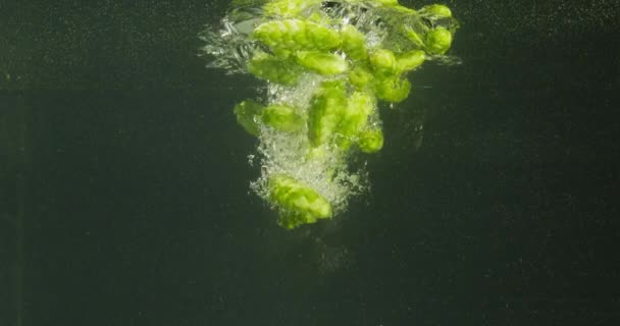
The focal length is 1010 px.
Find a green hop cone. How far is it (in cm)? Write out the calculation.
Location: (296, 36)
Edges: (253, 33), (341, 39)
Span in pixels = sqrt((341 - 253)^2 + (39 - 33)^2) = 88 px
Actual span ≈ 4.8 cm
Depth = focal length * actual span / span in pixels = 1010 * 4.8 / 88 = 55.1 cm
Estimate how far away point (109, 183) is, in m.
0.624
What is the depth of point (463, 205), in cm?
61.6
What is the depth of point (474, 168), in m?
0.615
